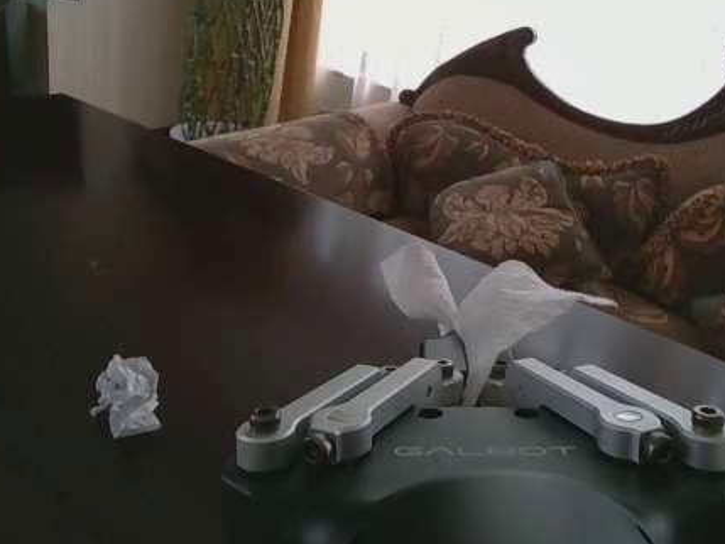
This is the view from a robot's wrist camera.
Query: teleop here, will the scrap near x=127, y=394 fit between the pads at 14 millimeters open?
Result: no
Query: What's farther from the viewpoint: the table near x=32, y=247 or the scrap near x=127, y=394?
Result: the table
